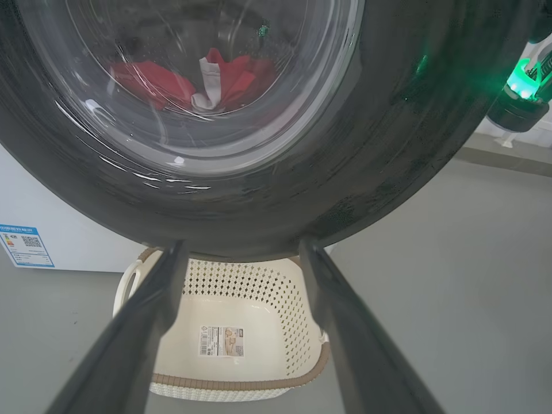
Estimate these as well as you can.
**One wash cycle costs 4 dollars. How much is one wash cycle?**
One wash cycle costs 4 dollars.

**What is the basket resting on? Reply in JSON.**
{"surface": "grey floor"}

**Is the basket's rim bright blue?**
No, the rim is brown.

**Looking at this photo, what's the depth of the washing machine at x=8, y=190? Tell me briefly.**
13.7 inches or so.

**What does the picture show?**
A gripper is above a cream basket on the floor, in front of a washing machine with red and white fabric behind its round door.

